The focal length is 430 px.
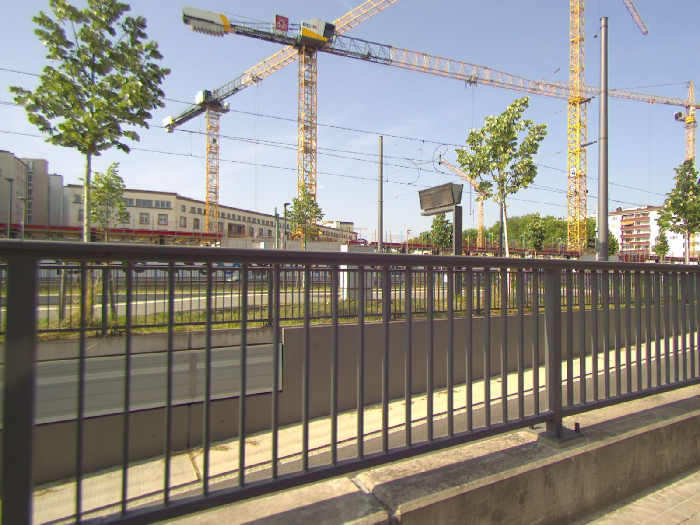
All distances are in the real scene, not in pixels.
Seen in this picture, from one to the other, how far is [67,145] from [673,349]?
8.90 meters

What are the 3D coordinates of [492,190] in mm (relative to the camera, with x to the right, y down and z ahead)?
(4053, -1955, 12020)

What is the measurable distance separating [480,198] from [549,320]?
34.8 ft

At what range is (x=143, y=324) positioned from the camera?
22.2 feet

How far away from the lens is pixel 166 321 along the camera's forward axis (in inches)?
317

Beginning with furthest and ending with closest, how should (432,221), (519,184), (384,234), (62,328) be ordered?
1. (384,234)
2. (432,221)
3. (519,184)
4. (62,328)

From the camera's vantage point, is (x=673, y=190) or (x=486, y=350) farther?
(x=673, y=190)

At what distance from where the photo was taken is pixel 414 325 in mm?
8816

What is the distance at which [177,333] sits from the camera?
6775mm

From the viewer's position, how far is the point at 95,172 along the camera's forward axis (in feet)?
67.7

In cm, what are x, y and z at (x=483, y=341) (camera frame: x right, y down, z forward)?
(306, 173, 970)

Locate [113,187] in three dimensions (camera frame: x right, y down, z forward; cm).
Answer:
(-1108, -339, 2099)

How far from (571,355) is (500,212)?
417 cm

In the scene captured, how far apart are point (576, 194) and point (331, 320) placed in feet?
250

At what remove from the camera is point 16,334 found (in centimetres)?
618

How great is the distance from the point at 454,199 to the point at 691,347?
9.86 meters

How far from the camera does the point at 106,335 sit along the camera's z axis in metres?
6.39

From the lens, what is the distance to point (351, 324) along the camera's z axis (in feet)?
26.6

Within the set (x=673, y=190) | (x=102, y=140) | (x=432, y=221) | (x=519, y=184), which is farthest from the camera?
(x=432, y=221)

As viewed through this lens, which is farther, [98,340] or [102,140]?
[102,140]

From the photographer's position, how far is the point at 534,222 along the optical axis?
34.5 meters

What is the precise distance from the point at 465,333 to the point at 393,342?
1.90m

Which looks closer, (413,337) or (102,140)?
(102,140)
